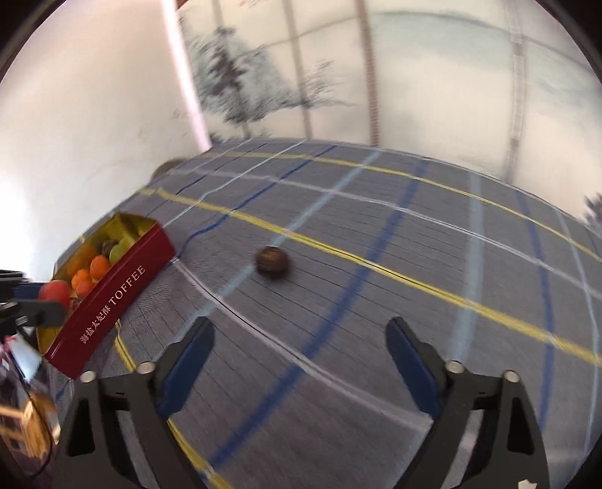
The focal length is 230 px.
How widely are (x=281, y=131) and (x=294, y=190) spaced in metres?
1.06

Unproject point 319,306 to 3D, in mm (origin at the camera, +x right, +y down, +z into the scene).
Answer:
(16, 42, 187)

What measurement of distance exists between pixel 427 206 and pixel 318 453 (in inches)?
11.70

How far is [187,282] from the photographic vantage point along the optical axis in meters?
0.23

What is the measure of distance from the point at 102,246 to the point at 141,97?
5.359ft

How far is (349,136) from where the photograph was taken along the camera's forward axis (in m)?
0.86

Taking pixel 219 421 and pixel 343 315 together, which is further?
pixel 343 315

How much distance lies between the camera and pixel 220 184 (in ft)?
1.35

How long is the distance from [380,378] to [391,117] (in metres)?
0.80

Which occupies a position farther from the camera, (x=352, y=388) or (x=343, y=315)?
(x=343, y=315)

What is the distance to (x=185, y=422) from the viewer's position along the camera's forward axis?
122 millimetres

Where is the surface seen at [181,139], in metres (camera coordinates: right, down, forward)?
(-0.953, -0.934, 1.521)

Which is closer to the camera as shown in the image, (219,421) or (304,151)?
(219,421)

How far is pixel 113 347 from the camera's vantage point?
172 millimetres

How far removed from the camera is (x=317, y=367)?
0.15 m

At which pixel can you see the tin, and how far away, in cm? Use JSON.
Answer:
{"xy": [113, 301], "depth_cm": 19.2}

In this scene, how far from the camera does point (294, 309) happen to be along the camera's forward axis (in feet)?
0.62

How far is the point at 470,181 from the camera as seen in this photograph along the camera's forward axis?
315 mm
